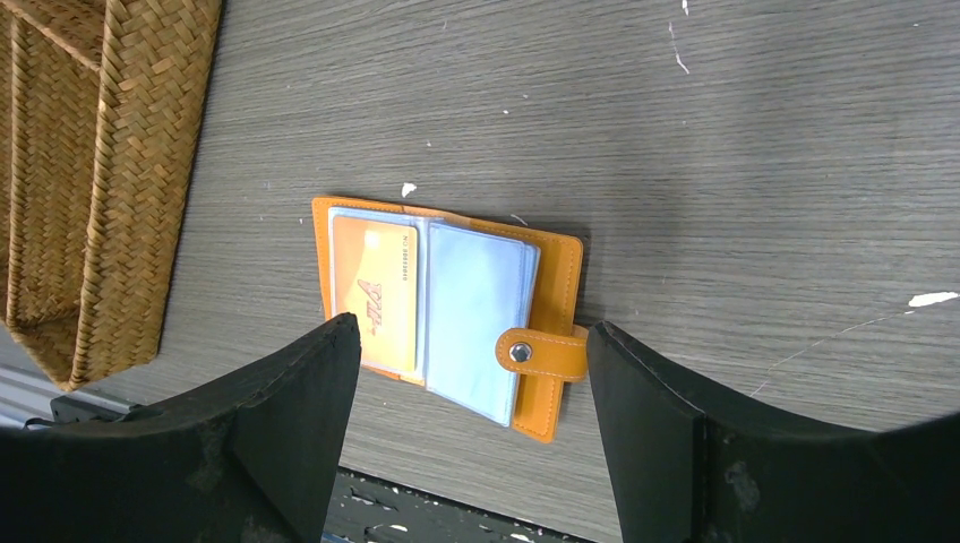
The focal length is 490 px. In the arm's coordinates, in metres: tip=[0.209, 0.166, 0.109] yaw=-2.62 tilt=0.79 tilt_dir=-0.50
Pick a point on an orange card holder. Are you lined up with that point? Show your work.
Orange card holder: at (541, 350)
Going straight down, the gripper lands at: (561, 273)
Gap right in the picture ≈ -0.001 m
Gap up in the picture ≈ -0.030 m
Picture right, in the arm's axes = (cos(yaw), sin(yaw)) = (cos(-2.62), sin(-2.62)) = (-0.867, -0.498)
Picture up, in the arm's axes = (-sin(yaw), cos(yaw)) = (0.498, -0.867)
Move = gap right × picture right + gap up × picture up = -0.001 × (-0.867, -0.498) + (-0.030) × (0.498, -0.867) = (-0.014, 0.027) m
New position = tip + move = (0.209, 0.166) + (-0.014, 0.027) = (0.195, 0.193) m
Length of the move = √((-0.014)² + 0.027²) = 0.030 m
Lined up (within 0.02 m)? 0.030 ≥ 0.02, so no
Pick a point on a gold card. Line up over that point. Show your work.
Gold card: at (375, 246)
Going straight down, the gripper lands at: (561, 273)
Gap right in the picture ≈ -0.106 m
Gap up in the picture ≈ 0.003 m
Picture right, in the arm's axes = (cos(yaw), sin(yaw)) = (cos(-2.62), sin(-2.62)) = (-0.867, -0.498)
Picture up, in the arm's axes = (-sin(yaw), cos(yaw)) = (0.498, -0.867)
Move = gap right × picture right + gap up × picture up = -0.106 × (-0.867, -0.498) + 0.003 × (0.498, -0.867) = (0.093, 0.050) m
New position = tip + move = (0.209, 0.166) + (0.093, 0.050) = (0.302, 0.216) m
Length of the move = √(0.093² + 0.050²) = 0.106 m
Lined up before the move (within 0.02 m)? 0.106 ≥ 0.02, so no
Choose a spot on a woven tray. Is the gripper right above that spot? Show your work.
Woven tray: at (104, 72)
Going straight down, the gripper lands at: (561, 273)
Gap right in the picture ≈ -0.233 m
Gap up in the picture ≈ 0.092 m
Picture right, in the arm's axes = (cos(yaw), sin(yaw)) = (cos(-2.62), sin(-2.62)) = (-0.867, -0.498)
Picture up, in the arm's axes = (-sin(yaw), cos(yaw)) = (0.498, -0.867)
Move = gap right × picture right + gap up × picture up = -0.233 × (-0.867, -0.498) + 0.092 × (0.498, -0.867) = (0.248, 0.036) m
New position = tip + move = (0.209, 0.166) + (0.248, 0.036) = (0.457, 0.202) m
Length of the move = √(0.248² + 0.036²) = 0.251 m
Lined up (within 0.02 m)? 0.251 ≥ 0.02, so no
